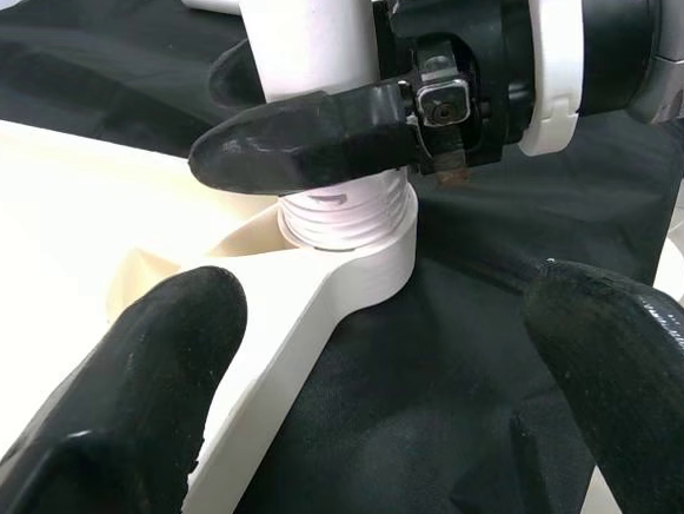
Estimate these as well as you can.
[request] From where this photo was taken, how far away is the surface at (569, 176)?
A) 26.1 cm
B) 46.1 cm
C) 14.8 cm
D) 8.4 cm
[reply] A)
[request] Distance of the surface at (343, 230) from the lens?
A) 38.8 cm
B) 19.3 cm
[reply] B)
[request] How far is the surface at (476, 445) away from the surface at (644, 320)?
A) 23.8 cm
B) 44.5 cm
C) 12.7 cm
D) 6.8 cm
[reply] C)
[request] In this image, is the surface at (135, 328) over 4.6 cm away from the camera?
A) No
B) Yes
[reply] B)
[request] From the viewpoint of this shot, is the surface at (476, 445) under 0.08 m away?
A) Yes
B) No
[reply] B)
